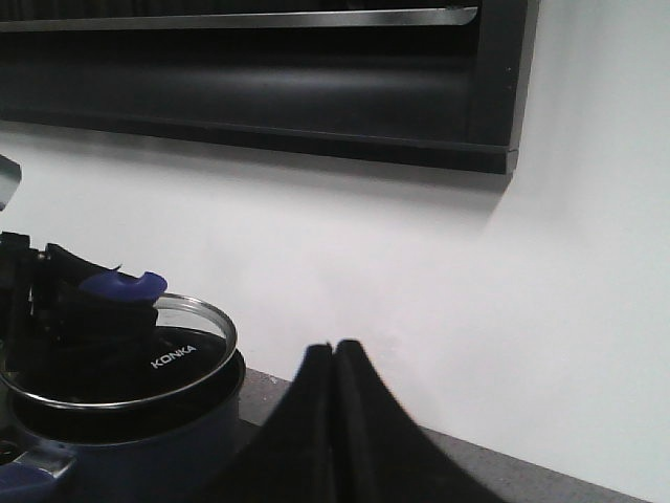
Can you tell how far point (4, 60) is from the camera?
Answer: 77.1 cm
What is the direct line distance between point (651, 77) and point (590, 387)?
Answer: 28.6 cm
How far is point (331, 44) from where the picture was taken?
Answer: 52.6 cm
Point (425, 436): more than 3.2 cm from the lens or not? Reply YES or NO.
Answer: YES
Which sits in front relative to the camera, point (651, 77) or point (484, 476)?
Answer: point (651, 77)
